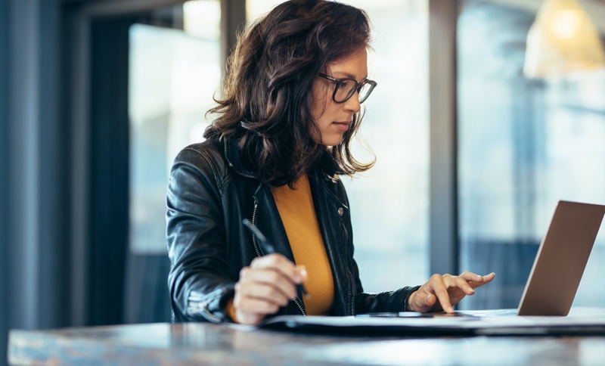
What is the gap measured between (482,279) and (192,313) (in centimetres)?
54

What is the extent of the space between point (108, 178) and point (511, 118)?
2.19 m

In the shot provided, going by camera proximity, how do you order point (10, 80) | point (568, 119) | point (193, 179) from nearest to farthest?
point (193, 179) → point (568, 119) → point (10, 80)

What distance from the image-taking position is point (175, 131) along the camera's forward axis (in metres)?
3.75

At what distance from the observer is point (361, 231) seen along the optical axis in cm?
327

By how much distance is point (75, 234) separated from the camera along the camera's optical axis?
3965 millimetres

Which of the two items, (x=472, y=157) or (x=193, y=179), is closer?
(x=193, y=179)

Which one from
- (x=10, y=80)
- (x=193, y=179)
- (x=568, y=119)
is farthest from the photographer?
(x=10, y=80)

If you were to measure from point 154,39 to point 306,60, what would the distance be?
8.19ft

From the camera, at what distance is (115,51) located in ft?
13.1

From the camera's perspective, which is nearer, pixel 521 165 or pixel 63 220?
pixel 521 165

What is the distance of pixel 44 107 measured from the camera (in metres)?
3.81

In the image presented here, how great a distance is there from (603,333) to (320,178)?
0.95 metres

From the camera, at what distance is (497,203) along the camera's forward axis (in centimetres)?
304

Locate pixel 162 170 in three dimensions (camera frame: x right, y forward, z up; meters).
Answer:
(-0.74, 3.80, 0.07)

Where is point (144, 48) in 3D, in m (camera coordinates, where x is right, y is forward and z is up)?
(-0.85, 3.87, 0.72)

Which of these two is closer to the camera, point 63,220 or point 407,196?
point 407,196

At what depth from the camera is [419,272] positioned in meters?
3.13

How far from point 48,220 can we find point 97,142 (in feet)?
1.67

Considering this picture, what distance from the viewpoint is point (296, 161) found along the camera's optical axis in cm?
155

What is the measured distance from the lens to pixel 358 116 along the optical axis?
6.13 ft

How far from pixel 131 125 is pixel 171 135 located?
30cm

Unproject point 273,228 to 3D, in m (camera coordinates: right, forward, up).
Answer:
(-0.06, 1.43, -0.09)
